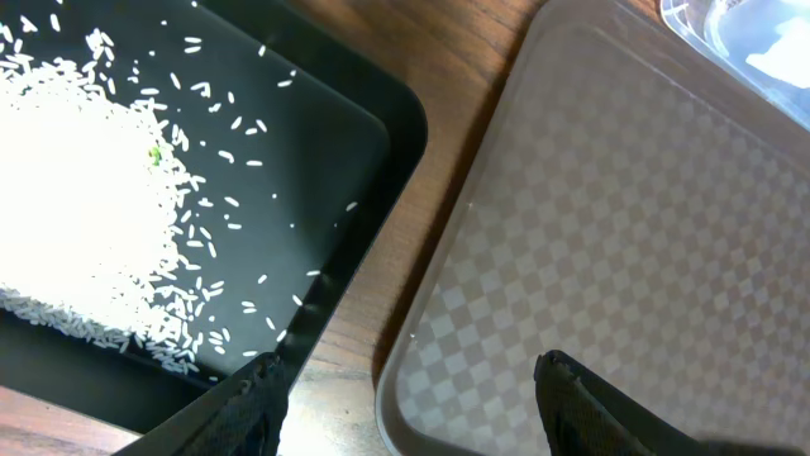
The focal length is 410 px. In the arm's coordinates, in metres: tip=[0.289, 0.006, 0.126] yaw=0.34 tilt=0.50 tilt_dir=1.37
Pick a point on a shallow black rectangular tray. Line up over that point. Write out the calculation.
Shallow black rectangular tray: pixel (368, 141)
Where the gripper would land: (348, 295)
Offset right in the picture ≈ 0.016 m
Offset up in the picture ≈ 0.077 m
Picture right, in the arm's axes = (cos(yaw), sin(yaw)) = (cos(0.34), sin(0.34)) = (0.943, 0.333)
Picture up, in the arm's axes = (-sin(yaw), cos(yaw)) = (-0.333, 0.943)
Move = offset right × picture right + offset up × picture up = 0.016 × (0.943, 0.333) + 0.077 × (-0.333, 0.943) = (-0.011, 0.078) m
New position = tip + move = (0.289, 0.006) + (-0.011, 0.078) = (0.278, 0.084) m
Distance to move = √((-0.011)² + 0.078²) = 0.079 m
Already lined up (within 0.02 m)? 0.079 ≥ 0.02, so no
